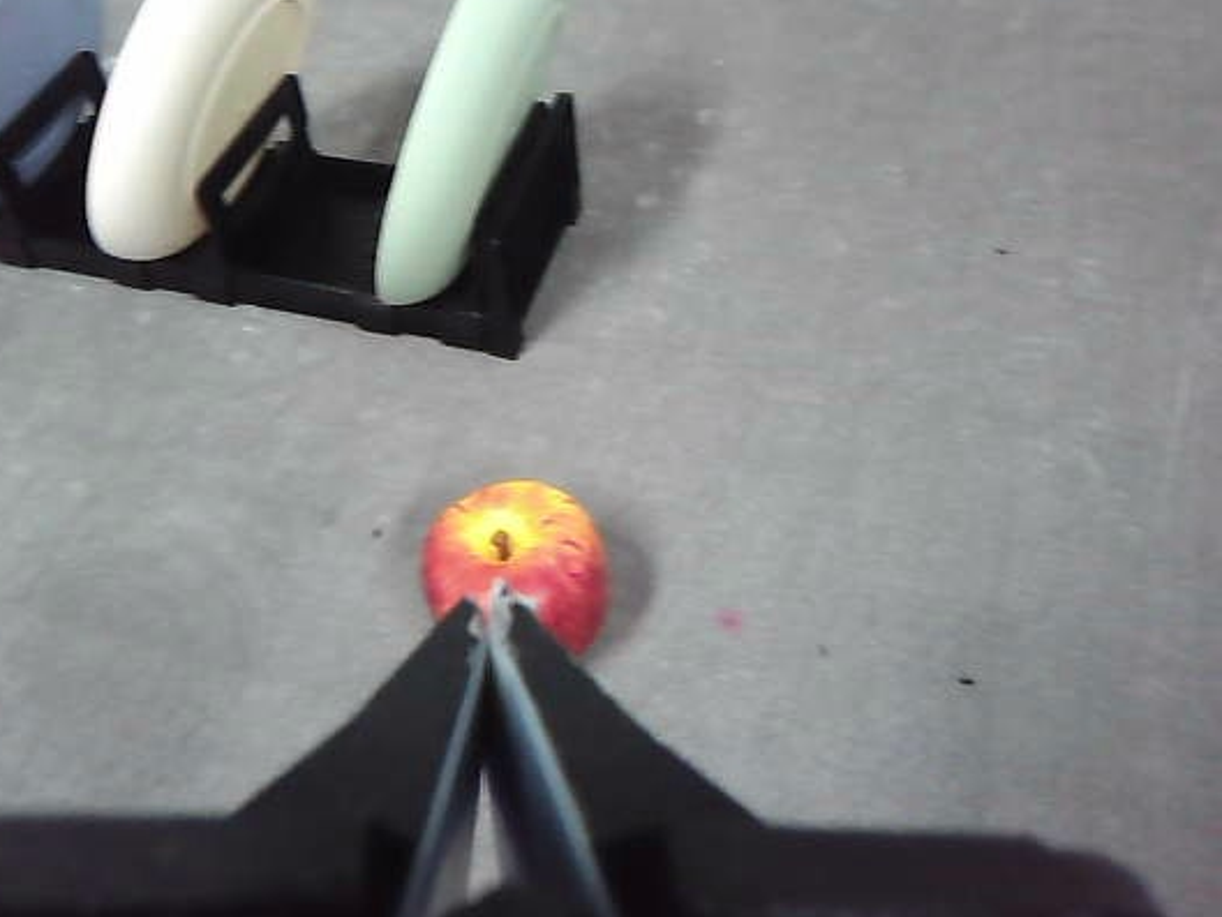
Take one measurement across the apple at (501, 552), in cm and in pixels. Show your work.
Actual size ≈ 7.0 cm
Edge pixels: (428, 533), (609, 581)
Size in the image = sqrt((609 - 428)^2 + (581 - 533)^2) = 187 px
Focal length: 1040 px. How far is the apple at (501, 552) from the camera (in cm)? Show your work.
Depth = focal length * actual size / size in the image = 1040 * 7.0 / 187 = 38.9 cm
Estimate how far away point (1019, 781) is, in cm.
37.0
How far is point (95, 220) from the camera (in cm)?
49.4
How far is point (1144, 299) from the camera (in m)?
0.50
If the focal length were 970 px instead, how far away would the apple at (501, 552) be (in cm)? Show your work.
Depth = focal length * actual size / size in the image = 970 * 7.0 / 187 = 36.3 cm
